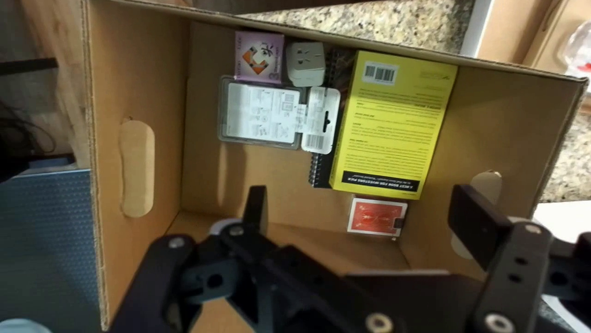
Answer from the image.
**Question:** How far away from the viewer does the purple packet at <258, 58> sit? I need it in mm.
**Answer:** 443 millimetres or so.

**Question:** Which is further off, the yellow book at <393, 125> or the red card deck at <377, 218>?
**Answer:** That would be the red card deck.

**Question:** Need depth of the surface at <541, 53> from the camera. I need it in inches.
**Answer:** It's roughly 19.0 inches from the lens.

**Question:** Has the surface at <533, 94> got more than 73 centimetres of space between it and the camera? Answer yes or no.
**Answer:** no

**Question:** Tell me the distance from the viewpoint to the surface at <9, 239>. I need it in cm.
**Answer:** The camera is 156.6 centimetres from the surface at <9, 239>.

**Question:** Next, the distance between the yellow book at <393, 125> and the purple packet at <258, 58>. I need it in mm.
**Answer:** About 214 millimetres, straight-line.

